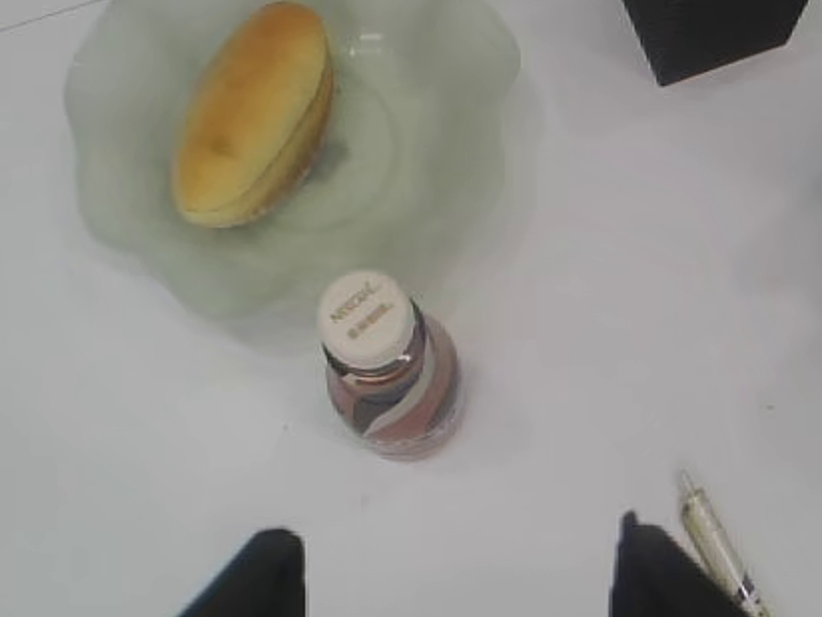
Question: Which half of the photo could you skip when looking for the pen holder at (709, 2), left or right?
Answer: Left

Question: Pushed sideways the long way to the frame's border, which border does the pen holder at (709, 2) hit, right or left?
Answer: Left

